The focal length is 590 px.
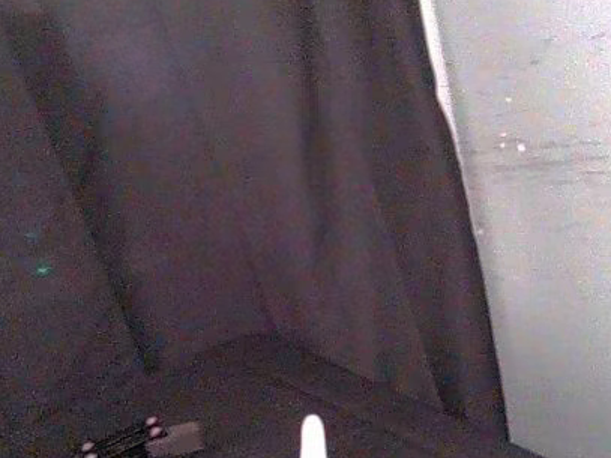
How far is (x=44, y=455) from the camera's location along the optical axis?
65.5 centimetres

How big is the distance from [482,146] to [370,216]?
6.71 inches

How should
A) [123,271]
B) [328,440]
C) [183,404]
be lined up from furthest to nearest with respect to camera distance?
[123,271]
[183,404]
[328,440]

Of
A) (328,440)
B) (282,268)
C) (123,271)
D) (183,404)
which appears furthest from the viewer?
(282,268)

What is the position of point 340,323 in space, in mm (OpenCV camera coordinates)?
(48, 134, 833)

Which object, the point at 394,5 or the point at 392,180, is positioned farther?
the point at 392,180

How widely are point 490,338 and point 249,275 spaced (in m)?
0.369

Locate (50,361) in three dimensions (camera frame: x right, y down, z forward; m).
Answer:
(-0.317, 0.164, 0.710)

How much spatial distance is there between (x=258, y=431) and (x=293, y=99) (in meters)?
0.413

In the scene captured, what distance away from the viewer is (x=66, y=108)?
682 mm

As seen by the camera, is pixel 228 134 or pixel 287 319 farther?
pixel 287 319

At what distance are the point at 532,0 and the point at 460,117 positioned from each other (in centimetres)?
17.4

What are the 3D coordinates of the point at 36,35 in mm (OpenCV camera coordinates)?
(-302, -218, 658)

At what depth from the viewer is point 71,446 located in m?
0.655

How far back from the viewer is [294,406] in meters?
0.596

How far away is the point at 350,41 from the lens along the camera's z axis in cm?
76.2

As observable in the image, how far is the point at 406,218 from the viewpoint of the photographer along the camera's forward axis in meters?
0.830

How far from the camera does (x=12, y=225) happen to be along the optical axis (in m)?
0.672

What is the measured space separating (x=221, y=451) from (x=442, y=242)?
0.424 metres

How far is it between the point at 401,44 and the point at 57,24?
16.24 inches

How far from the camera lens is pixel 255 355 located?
70.7cm

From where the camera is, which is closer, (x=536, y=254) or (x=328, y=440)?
(x=328, y=440)

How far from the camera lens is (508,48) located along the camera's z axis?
69.8cm
